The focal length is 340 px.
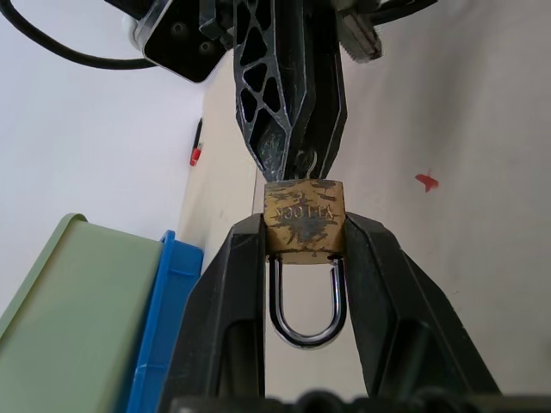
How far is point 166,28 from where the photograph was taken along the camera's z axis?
0.155 m

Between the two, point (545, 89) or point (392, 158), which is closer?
point (545, 89)

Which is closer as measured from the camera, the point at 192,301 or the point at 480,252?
the point at 192,301

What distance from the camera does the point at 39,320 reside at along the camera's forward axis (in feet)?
1.309

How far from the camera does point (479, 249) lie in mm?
131

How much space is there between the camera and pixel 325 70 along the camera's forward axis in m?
0.108

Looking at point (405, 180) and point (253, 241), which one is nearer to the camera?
point (253, 241)

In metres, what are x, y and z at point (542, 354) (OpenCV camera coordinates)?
(0.083, 0.047, 0.104)

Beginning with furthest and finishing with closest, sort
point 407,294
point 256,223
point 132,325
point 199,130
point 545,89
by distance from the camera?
1. point 199,130
2. point 132,325
3. point 545,89
4. point 256,223
5. point 407,294

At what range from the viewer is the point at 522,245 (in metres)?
0.118

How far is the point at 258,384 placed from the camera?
6.6 centimetres

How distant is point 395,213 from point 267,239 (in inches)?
4.27

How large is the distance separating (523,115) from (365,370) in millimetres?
121

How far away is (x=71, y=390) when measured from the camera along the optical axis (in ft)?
1.205

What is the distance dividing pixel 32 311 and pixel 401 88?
46.7 centimetres

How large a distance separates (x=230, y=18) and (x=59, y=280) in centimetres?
42.4

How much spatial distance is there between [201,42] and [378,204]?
5.01 inches

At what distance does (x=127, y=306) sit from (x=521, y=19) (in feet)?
1.489

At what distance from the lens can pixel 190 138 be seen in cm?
82.6

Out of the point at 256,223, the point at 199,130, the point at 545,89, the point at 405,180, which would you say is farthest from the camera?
the point at 199,130

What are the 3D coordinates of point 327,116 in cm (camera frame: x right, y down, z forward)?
(1.6, -2.8, 10.7)

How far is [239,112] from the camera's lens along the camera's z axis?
111 millimetres

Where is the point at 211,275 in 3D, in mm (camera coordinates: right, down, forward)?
(-13, 15, 71)
